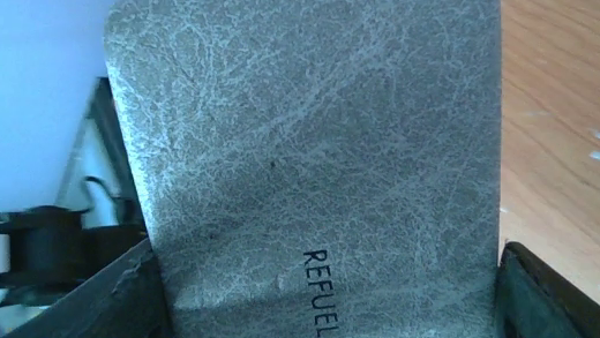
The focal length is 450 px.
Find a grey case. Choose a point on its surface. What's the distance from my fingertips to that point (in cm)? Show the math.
Where the fingertips would meet: pixel (332, 257), depth ≈ 9.6 cm
Grey case: pixel (308, 100), depth ≈ 7.4 cm
Ahead = object depth - fingertip depth = 7.4 - 9.6 = -2.2 cm
Right of the fingertips ≈ -0.4 cm
Down from the fingertips ≈ -3.3 cm
Total distance = √(ahead² + right² + down²) = √((-2.2)² + (-0.4)² + (-3.3)²) = 4.0 cm
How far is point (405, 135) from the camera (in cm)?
7.6
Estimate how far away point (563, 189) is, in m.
0.220
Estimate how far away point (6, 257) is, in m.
0.388
